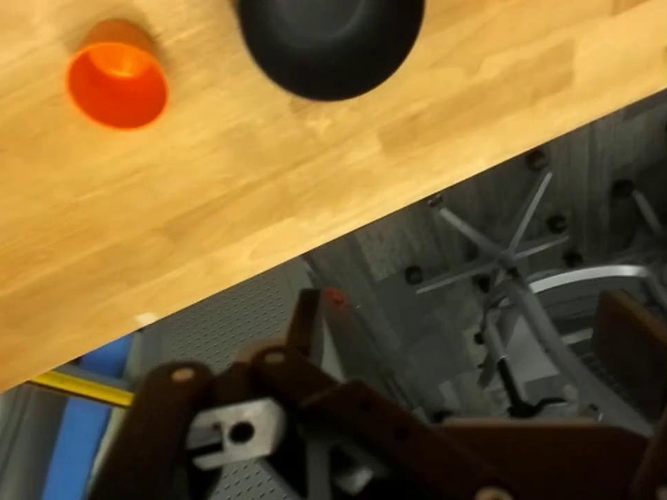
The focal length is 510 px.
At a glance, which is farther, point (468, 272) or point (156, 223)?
point (468, 272)

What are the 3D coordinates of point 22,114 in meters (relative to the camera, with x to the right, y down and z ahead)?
(-0.297, -0.130, 0.510)

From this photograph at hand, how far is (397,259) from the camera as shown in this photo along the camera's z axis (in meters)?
1.862

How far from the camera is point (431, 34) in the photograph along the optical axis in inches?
21.86

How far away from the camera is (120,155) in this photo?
1.845ft

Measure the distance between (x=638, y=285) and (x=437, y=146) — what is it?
4.914 feet

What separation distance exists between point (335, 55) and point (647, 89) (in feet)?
1.528

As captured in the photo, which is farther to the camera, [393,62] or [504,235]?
[504,235]

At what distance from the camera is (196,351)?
1367mm

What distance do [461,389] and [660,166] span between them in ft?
4.691

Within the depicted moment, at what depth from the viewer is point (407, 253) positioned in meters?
1.855

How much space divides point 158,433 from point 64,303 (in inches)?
26.14

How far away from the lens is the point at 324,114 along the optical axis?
23.14 inches

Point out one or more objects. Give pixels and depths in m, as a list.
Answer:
- cup [118,77]: 0.494 m
- bowl [333,48]: 0.519 m

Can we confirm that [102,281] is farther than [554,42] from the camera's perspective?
Yes

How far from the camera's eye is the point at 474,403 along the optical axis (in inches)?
110.38

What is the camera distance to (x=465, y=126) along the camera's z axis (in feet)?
2.124

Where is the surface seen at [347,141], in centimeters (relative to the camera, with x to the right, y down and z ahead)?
(1.8, -13.2, 62.0)
